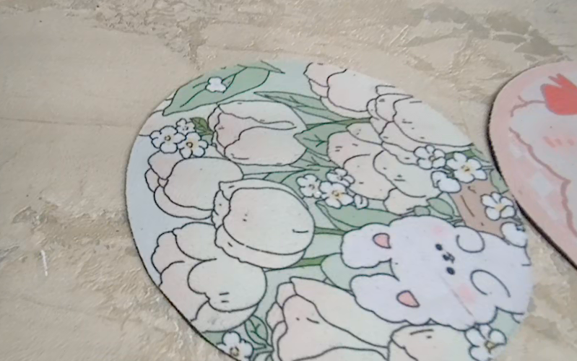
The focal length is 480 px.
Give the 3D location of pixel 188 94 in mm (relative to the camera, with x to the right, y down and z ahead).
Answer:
(-52, -40, 249)

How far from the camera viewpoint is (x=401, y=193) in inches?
9.35

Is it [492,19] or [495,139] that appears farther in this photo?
[492,19]

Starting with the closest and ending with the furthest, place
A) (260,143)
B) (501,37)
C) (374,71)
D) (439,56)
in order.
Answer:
(260,143)
(374,71)
(439,56)
(501,37)

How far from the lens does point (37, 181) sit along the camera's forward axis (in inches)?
7.58

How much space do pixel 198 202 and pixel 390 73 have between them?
0.474 ft

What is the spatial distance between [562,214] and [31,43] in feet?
0.887

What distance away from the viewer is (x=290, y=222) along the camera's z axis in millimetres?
211

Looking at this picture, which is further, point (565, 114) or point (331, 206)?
point (565, 114)

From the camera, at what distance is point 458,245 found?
225 millimetres

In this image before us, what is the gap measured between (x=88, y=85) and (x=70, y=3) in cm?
7.2

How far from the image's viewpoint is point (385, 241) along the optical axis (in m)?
0.217

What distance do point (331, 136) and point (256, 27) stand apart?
0.297 feet

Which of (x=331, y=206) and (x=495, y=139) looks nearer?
(x=331, y=206)

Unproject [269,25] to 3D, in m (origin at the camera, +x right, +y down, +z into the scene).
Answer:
(-0.015, -0.084, 0.307)

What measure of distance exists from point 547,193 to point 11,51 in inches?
10.66

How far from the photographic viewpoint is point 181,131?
23.0 cm

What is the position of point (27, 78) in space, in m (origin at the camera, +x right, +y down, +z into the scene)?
(-0.133, -0.050, 0.232)

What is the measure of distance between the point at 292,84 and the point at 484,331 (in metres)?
0.142

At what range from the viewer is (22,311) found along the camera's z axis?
0.154 metres

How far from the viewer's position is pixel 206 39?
28.6cm

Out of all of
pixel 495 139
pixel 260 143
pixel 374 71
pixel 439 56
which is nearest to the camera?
pixel 260 143

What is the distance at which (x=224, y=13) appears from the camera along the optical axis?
30.6cm
